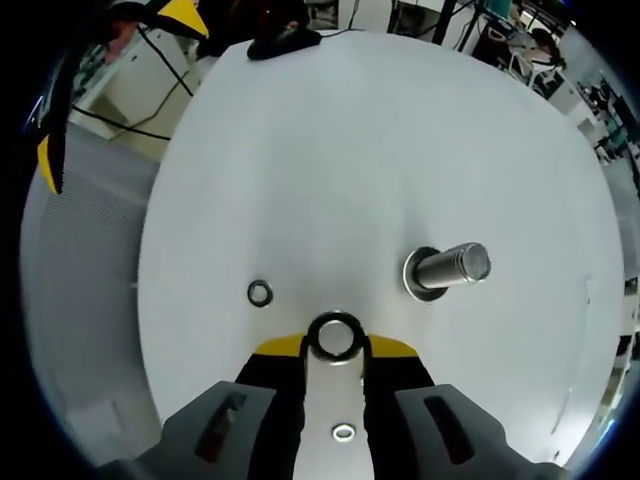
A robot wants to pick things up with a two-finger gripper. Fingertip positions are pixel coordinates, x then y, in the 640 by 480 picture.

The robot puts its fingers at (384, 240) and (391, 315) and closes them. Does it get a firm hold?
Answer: No

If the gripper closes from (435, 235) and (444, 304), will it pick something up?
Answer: Yes

